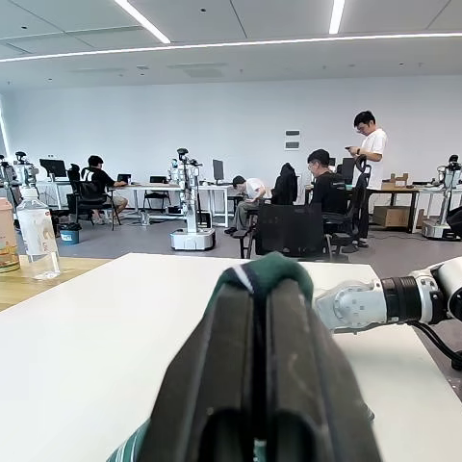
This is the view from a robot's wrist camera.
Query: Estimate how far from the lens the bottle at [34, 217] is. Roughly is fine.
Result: Roughly 63 centimetres.
